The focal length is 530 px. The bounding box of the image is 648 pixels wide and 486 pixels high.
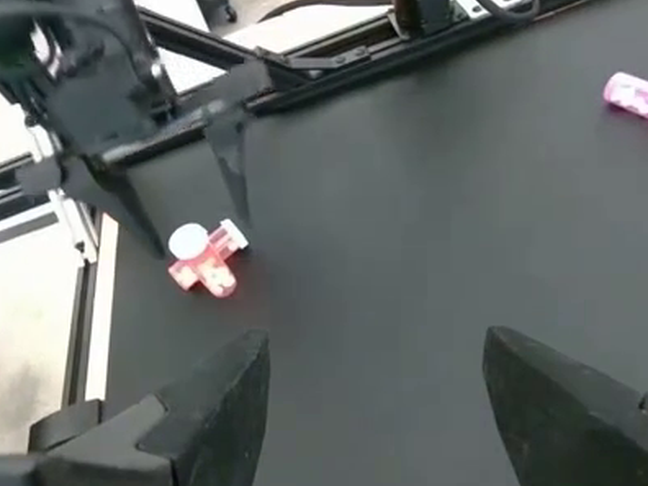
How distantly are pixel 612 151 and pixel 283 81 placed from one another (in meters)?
0.290

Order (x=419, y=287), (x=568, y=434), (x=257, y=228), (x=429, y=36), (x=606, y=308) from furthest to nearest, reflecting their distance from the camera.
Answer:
(x=429, y=36) > (x=257, y=228) > (x=419, y=287) > (x=606, y=308) > (x=568, y=434)

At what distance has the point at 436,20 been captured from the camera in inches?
19.35

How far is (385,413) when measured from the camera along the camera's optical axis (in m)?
0.317

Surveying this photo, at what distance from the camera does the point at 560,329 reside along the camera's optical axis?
1.042 feet

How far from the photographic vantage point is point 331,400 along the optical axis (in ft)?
1.088

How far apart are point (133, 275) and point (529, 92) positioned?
1.205ft

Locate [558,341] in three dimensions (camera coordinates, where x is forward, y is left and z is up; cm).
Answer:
(31.4, -14.0, -5.9)

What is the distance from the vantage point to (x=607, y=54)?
0.446 m

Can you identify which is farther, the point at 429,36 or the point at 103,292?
the point at 429,36

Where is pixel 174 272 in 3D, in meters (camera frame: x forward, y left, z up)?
(0.408, 0.116, -0.023)

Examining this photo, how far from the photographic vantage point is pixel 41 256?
0.499 meters

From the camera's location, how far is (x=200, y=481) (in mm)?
65

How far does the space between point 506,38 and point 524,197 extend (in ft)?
0.640

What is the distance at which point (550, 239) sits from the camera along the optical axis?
356 mm

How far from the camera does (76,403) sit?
1.240ft

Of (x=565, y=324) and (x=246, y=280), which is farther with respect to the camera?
(x=246, y=280)

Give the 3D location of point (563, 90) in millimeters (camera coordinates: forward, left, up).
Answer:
(435, -196, 124)

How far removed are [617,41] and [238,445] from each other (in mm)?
499

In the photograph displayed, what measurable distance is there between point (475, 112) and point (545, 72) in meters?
0.071

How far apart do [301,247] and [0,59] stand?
0.746 ft

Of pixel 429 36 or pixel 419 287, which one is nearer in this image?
pixel 419 287

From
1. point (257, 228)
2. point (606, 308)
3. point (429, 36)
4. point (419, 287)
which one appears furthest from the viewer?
point (429, 36)
